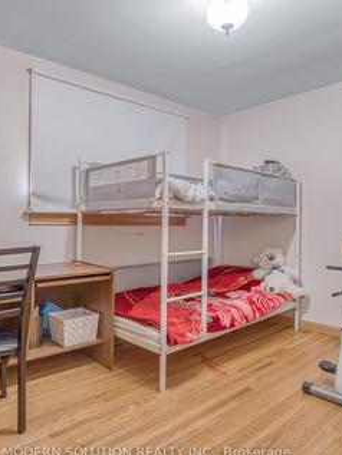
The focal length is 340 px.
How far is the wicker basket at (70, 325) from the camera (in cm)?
244.1
